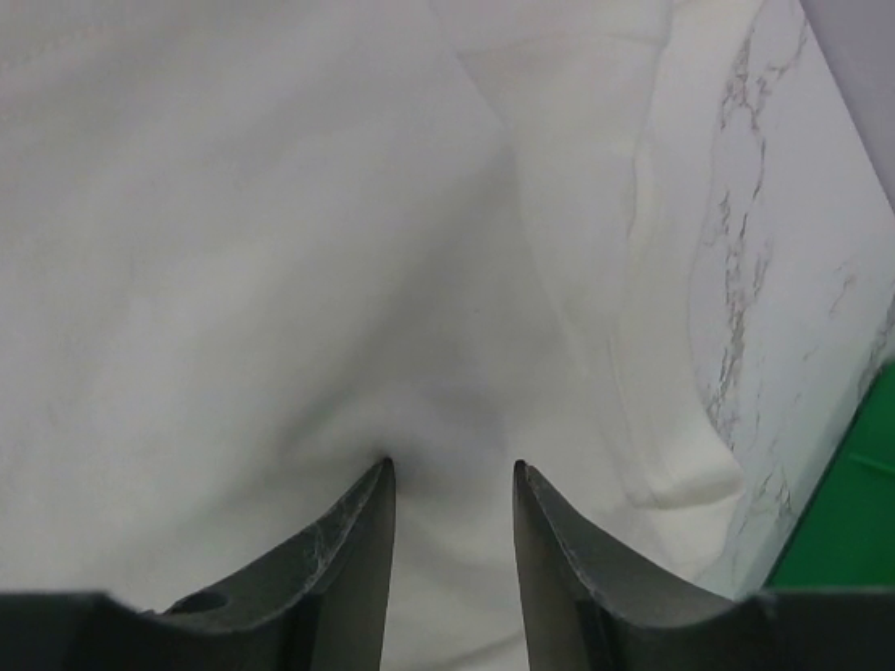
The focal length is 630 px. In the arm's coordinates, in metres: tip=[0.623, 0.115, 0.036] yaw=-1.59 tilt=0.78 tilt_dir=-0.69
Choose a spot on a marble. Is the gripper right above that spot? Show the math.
Marble: at (808, 295)
Going straight down, the gripper lands at: (426, 461)
Gap right in the picture: about 0.154 m
Gap up in the picture: about 0.031 m
Picture right, in the arm's axes = (cos(yaw), sin(yaw)) = (cos(-1.59), sin(-1.59)) = (-0.019, -1.000)
Picture up, in the arm's axes = (-sin(yaw), cos(yaw)) = (1.000, -0.019)
Move = gap right * picture right + gap up * picture up = 0.154 * (-0.019, -1.000) + 0.031 * (1.000, -0.019) = (0.028, -0.155) m
Target = tip + move = (0.623, 0.115) + (0.028, -0.155) = (0.651, -0.040) m
Length of the move = sqrt(0.028^2 + (-0.155)^2) = 0.158 m
Lined up (within 0.02 m)? 0.158 >= 0.02, so no
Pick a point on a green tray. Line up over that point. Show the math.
Green tray: at (890, 518)
Going straight down, the gripper lands at: (426, 461)
Gap right in the picture: about 0.181 m
Gap up in the picture: about -0.052 m
Picture right, in the arm's axes = (cos(yaw), sin(yaw)) = (cos(-1.59), sin(-1.59)) = (-0.019, -1.000)
Picture up, in the arm's axes = (-sin(yaw), cos(yaw)) = (1.000, -0.019)
Move = gap right * picture right + gap up * picture up = 0.181 * (-0.019, -1.000) + (-0.052) * (1.000, -0.019) = (-0.055, -0.180) m
Target = tip + move = (0.623, 0.115) + (-0.055, -0.180) = (0.568, -0.065) m
Length of the move = sqrt((-0.055)^2 + (-0.180)^2) = 0.188 m
Lined up before the move (within 0.02 m)? 0.188 >= 0.02, so no
